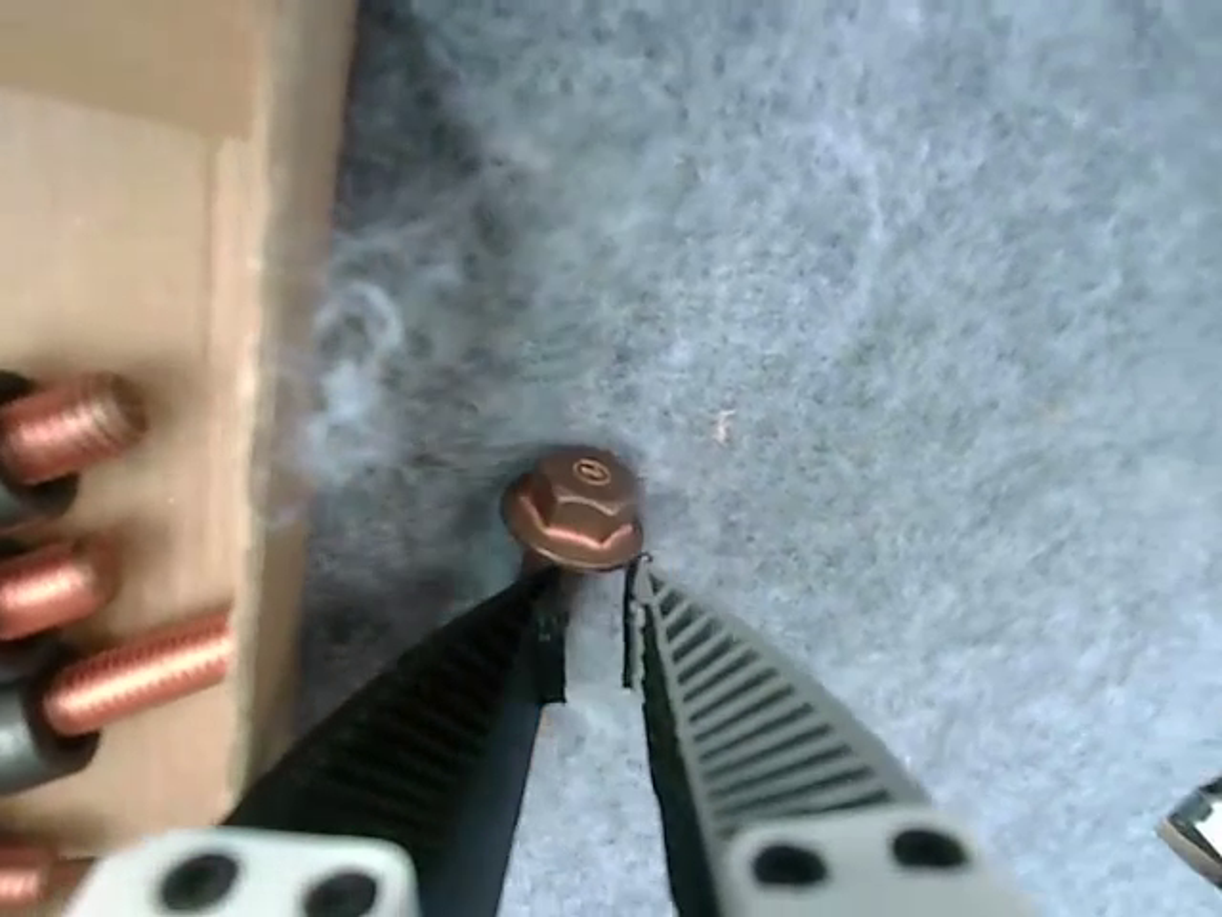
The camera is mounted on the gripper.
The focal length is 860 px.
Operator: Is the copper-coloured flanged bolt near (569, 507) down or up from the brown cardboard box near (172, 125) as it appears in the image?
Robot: Down.
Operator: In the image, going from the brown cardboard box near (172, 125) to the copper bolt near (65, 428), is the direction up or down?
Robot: Down.
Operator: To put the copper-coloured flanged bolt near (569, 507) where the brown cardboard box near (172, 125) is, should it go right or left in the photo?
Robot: Left.
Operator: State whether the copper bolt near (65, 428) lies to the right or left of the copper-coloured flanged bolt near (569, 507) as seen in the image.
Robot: Left.
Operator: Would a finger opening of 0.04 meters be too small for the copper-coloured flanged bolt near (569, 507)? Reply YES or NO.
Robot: NO.
